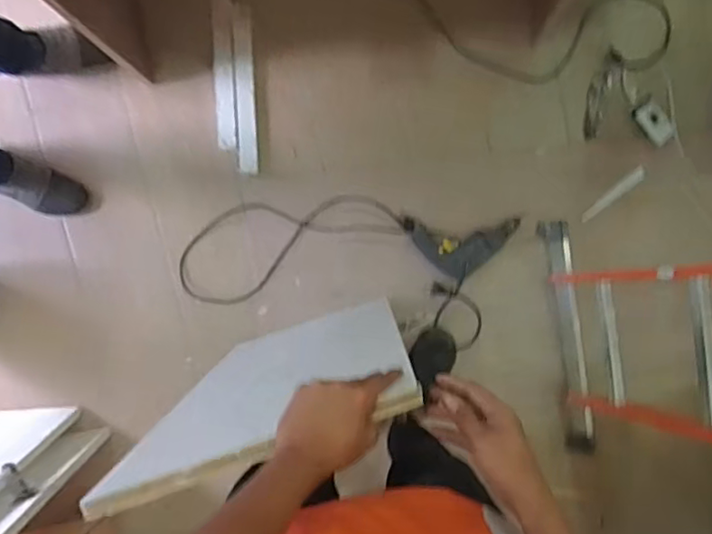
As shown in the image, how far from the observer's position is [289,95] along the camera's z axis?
1.469 metres

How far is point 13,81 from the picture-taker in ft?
4.858

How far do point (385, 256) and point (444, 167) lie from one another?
26.1cm

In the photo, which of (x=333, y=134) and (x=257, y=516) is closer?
(x=257, y=516)

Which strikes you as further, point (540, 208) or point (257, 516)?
point (540, 208)

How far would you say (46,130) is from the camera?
150.3 centimetres

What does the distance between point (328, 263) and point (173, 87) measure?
20.72 inches

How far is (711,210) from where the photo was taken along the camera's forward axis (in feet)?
4.620

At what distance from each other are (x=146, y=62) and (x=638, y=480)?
1545 millimetres

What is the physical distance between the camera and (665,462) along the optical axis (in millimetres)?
1344

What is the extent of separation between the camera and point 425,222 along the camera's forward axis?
1.449 metres

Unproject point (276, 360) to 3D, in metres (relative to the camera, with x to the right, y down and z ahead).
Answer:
(-0.164, 0.206, 1.303)

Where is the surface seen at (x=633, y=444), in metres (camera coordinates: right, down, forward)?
(0.715, 0.456, 1.405)

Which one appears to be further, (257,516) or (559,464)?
(559,464)

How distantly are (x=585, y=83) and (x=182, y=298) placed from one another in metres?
1.113

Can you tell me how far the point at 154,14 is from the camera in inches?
57.92

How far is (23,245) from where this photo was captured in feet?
5.044

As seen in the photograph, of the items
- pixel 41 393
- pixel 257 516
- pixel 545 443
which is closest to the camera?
pixel 257 516

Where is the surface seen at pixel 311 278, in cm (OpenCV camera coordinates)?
(-10.0, 3.4, 147.8)

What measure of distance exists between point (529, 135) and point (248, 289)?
2.582 ft

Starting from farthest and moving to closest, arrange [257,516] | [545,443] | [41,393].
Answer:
[41,393]
[545,443]
[257,516]

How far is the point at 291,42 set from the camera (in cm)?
145.9

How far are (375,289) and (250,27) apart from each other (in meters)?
0.652
